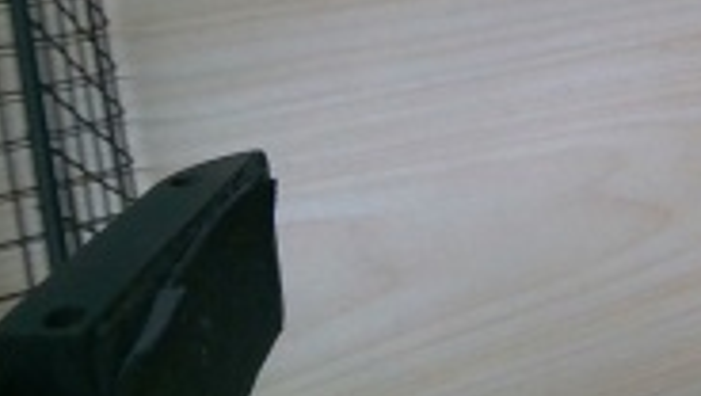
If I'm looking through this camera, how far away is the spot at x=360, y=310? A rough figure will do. 229 millimeters
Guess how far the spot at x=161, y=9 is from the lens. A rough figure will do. 245 millimeters
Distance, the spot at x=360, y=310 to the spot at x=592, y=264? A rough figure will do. 66 millimeters
